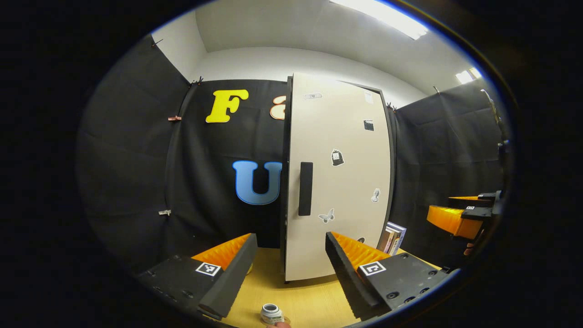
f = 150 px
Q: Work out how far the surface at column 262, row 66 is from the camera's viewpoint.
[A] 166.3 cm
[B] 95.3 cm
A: B
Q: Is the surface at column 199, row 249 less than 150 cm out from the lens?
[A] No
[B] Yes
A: B
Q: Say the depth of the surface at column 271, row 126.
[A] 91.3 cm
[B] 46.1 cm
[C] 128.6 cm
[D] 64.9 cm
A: A
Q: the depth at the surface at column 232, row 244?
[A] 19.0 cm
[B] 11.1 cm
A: B
